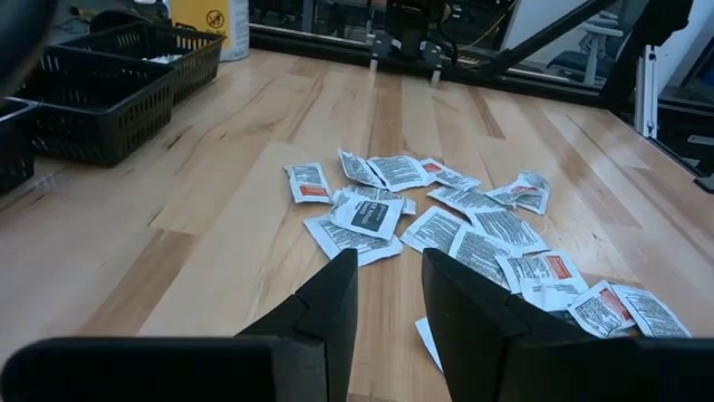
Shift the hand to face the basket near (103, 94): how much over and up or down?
25.7 cm left; 3.7 cm up
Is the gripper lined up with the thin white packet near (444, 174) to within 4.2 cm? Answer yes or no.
no
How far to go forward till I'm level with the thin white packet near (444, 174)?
approximately 23.8 cm
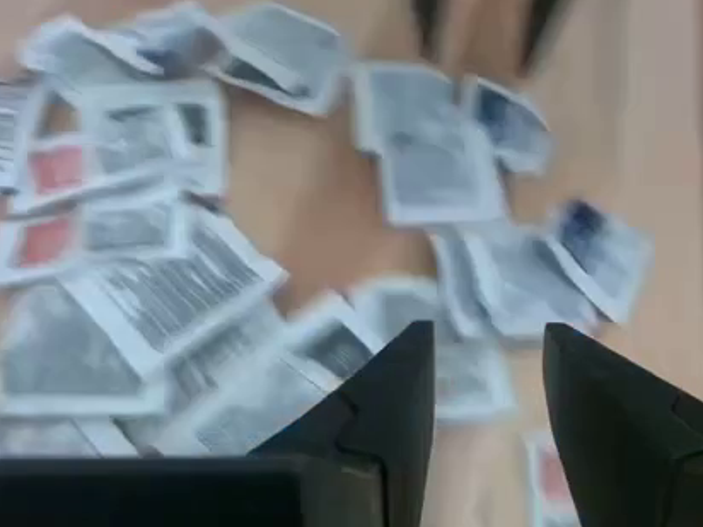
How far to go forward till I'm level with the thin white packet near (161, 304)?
approximately 6.3 cm
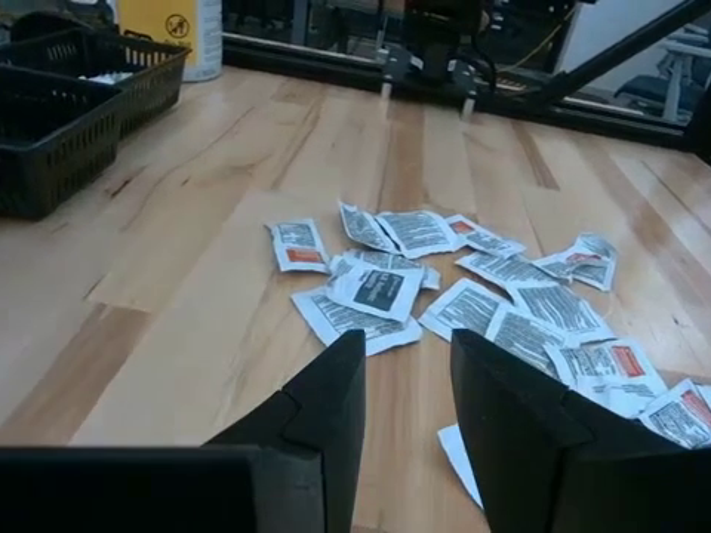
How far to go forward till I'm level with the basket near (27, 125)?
approximately 26.1 cm
